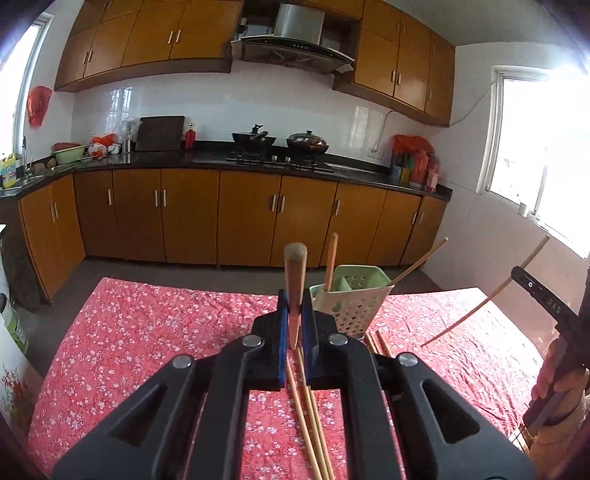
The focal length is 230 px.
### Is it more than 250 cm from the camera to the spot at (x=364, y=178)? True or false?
false

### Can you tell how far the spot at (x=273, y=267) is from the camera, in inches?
68.1 in

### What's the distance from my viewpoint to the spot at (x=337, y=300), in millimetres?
325 mm

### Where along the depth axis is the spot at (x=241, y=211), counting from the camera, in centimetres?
141.5 cm

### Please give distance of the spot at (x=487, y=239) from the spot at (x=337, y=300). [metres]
1.820 m

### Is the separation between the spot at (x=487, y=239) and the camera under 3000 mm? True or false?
true

